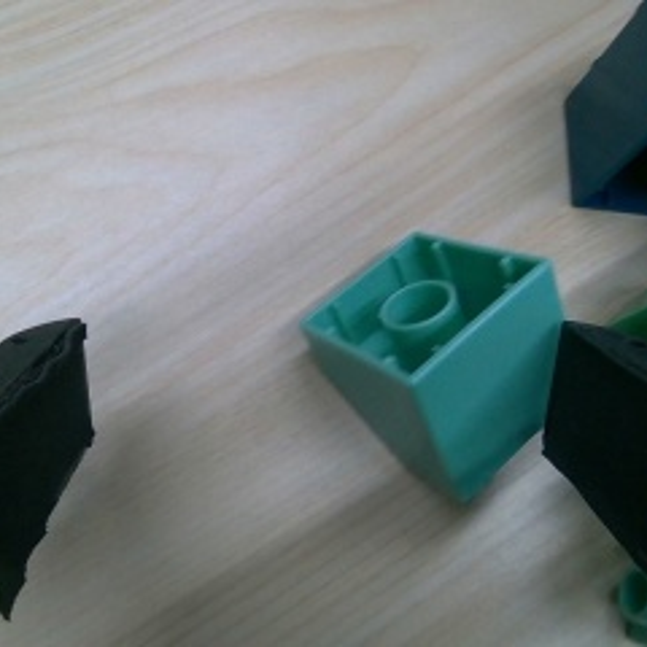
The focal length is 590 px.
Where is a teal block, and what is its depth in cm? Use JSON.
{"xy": [432, 338], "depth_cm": 8.6}
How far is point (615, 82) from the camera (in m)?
0.119
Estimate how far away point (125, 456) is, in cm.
11.0
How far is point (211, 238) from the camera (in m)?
0.125
